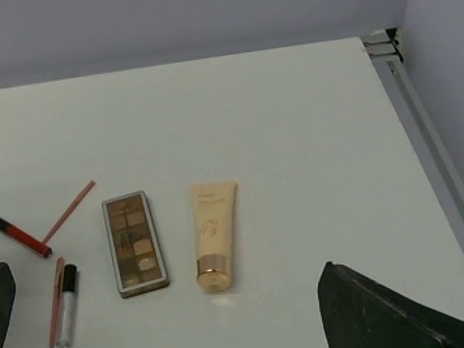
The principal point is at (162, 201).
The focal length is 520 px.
With the camera at the origin and axes x right, y down, z forward, what are the coordinates of the beige tube in cm?
=> (5.4, -0.5, 56.5)
I need the 3D location of the palette in the camera's coordinate frame (x right, y down, z forward). What is it in cm?
=> (-3.1, 4.3, 55.2)
